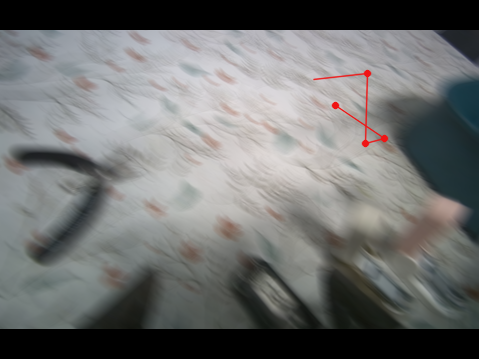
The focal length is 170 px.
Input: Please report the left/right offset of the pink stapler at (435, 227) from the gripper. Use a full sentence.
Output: The left-right offset of the pink stapler at (435, 227) with respect to the end effector is 14.0 centimeters to the right.
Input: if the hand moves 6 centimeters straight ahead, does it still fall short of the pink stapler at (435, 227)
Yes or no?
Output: no
